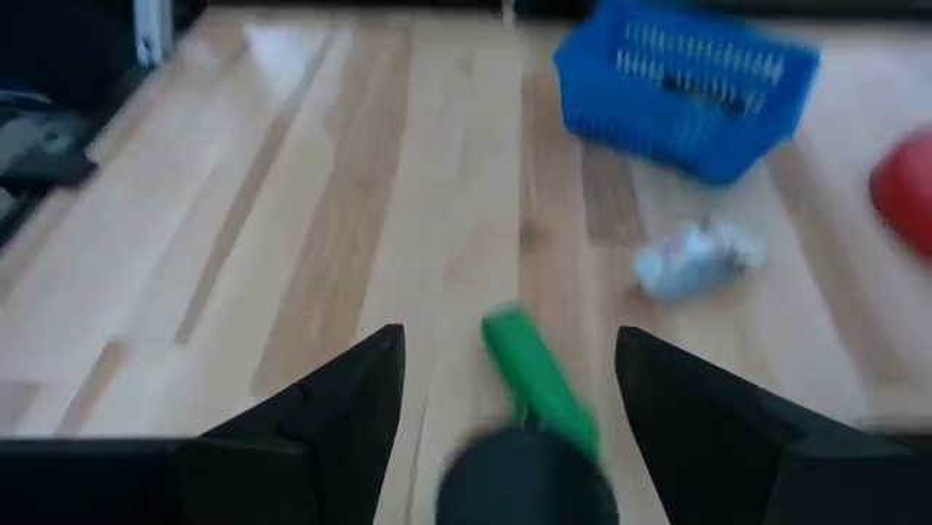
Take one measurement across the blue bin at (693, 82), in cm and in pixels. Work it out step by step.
Actual span ≈ 15.3 cm
Opposite edges: (564, 42), (794, 129)
Span in the image = √((794 − 564)² + (129 − 42)²) = 246 px
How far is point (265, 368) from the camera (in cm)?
24.6
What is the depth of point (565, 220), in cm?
30.5
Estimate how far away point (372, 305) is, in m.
0.269
